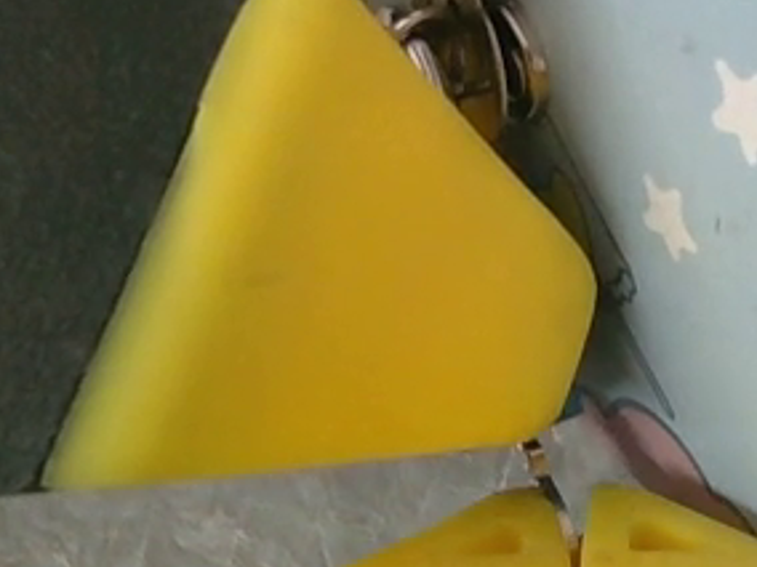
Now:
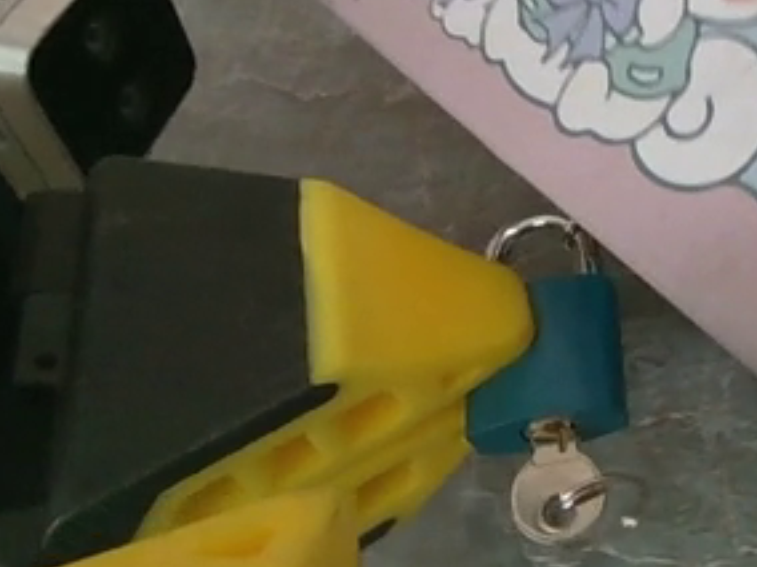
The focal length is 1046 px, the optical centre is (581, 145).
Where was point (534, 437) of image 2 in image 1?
moved
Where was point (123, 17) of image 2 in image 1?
moved
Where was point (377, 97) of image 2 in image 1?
hidden
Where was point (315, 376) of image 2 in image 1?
moved
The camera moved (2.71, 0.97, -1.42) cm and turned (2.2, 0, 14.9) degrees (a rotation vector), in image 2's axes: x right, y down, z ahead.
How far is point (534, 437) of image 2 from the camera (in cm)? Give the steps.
In image 1: it moved, so can't triangulate
Depth by eye ≈ 16.4 cm
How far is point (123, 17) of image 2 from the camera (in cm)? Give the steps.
In image 1: it moved, so can't triangulate
Depth by eye ≈ 20.6 cm
